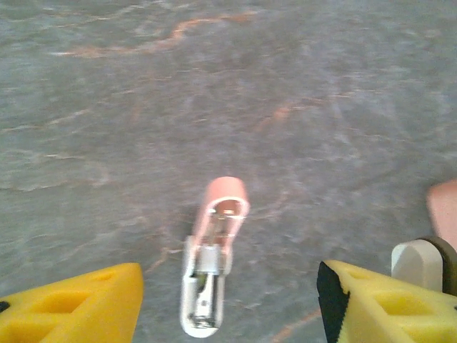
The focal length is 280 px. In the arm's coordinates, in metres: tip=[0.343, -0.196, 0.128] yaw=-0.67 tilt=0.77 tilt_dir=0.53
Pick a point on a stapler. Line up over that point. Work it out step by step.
Stapler: pixel (213, 266)
Going straight down, the gripper lands at: (176, 260)
Gap right in the picture ≈ 0.021 m
Gap up in the picture ≈ -0.004 m
Picture right, in the arm's axes = (cos(yaw), sin(yaw)) = (cos(-0.67), sin(-0.67)) = (0.784, -0.621)
Picture up, in the arm's axes = (-sin(yaw), cos(yaw)) = (0.621, 0.784)
Move = gap right × picture right + gap up × picture up = 0.021 × (0.784, -0.621) + (-0.004) × (0.621, 0.784) = (0.014, -0.016) m
Target = tip + move = (0.343, -0.196) + (0.014, -0.016) = (0.357, -0.212) m
Distance to move = √(0.014² + (-0.016)²) = 0.021 m
Lined up to begin with (within 0.02 m)? 0.021 ≥ 0.02, so no
